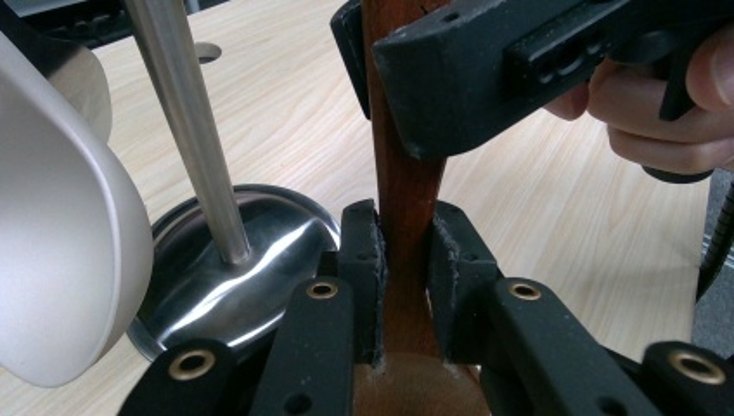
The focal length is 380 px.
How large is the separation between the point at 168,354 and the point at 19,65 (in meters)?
0.082

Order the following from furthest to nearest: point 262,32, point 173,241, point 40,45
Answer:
point 262,32 > point 173,241 > point 40,45

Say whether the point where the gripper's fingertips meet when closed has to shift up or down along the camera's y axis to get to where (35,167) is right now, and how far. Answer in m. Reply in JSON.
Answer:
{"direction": "up", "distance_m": 0.020}

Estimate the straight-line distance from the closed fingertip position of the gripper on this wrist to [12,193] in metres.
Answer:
0.121

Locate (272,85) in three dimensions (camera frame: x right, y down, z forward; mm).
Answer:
(-100, -130, 398)

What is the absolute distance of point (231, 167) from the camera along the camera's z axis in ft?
1.040

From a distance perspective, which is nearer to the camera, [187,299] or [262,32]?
[187,299]

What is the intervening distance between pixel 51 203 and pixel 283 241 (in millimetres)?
157

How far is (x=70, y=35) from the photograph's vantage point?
168.7 centimetres

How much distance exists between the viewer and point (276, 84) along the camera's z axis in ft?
1.311

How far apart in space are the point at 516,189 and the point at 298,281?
0.671ft

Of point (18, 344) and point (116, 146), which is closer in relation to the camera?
point (18, 344)

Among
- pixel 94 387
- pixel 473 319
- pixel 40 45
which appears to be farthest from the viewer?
pixel 94 387

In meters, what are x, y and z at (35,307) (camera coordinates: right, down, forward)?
(-0.101, 0.030, 0.114)

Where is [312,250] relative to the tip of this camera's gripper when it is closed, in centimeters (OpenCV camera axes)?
(-4.8, 2.2, 15.2)

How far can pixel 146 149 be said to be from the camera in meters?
0.321

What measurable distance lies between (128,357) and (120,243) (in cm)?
15.5

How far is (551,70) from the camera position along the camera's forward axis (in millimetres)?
70

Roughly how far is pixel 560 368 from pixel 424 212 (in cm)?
4.5

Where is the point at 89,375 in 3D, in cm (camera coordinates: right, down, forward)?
(-15.4, 9.2, 20.6)

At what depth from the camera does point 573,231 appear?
0.304 metres

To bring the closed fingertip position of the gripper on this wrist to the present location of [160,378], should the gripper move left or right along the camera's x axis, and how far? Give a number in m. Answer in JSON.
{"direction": "left", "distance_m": 0.039}

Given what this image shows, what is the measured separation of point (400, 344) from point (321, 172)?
23.0 centimetres

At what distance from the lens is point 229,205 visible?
200 mm

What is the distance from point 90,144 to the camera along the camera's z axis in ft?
0.324

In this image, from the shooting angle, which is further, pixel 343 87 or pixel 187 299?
pixel 343 87

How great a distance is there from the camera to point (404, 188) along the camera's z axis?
86 millimetres
